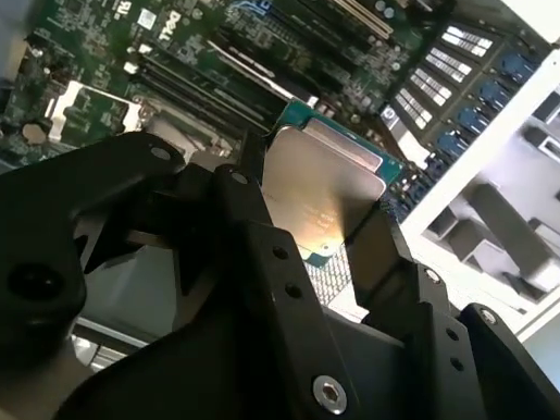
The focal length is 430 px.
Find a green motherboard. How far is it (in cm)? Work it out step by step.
Position in the image: (189, 38)
Endpoints: (26, 52), (422, 52)
Span in pixels = 422 − 26 = 396 px
Actual span ≈ 34.0 cm
Depth = focal length × actual span / span in pixels = 430 × 34.0 / 396 = 36.9 cm
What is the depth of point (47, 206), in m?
0.07
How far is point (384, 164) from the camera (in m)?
0.14
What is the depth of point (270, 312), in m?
0.07
